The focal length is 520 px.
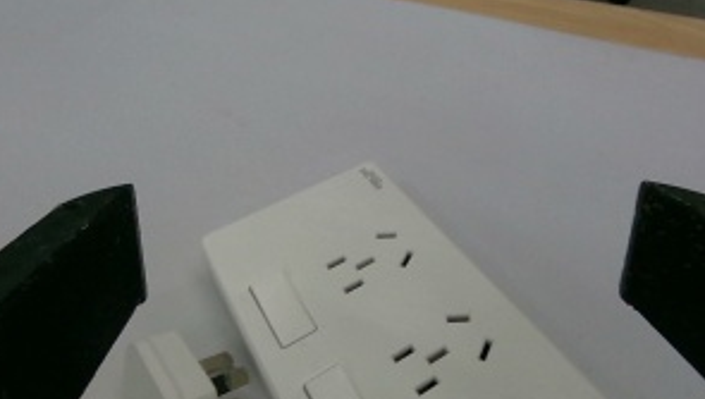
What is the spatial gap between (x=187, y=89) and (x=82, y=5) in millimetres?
183

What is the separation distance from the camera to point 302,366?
17.1cm

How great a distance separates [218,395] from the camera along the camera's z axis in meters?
0.174

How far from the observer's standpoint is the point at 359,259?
199 mm

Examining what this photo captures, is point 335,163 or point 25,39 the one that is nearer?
point 335,163

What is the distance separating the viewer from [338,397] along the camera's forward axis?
0.537 feet

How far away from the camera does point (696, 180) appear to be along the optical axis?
9.88 inches

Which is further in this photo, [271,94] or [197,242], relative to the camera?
[271,94]

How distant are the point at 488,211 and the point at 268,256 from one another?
106 mm

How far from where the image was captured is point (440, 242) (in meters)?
0.203

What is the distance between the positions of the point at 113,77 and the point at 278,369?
0.854 feet

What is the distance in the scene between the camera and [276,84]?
1.064ft

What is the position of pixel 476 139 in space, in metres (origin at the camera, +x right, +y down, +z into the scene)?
(0.066, -0.032, 0.279)

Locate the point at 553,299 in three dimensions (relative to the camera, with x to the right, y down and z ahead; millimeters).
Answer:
(80, 40, 212)

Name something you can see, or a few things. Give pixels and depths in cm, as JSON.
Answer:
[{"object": "plug", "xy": [170, 388], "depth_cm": 15.6}, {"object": "power strip", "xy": [405, 321], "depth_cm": 18.0}]

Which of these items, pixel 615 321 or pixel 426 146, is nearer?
pixel 615 321

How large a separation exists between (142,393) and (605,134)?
24.8cm

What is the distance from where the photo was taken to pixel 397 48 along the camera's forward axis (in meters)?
0.346
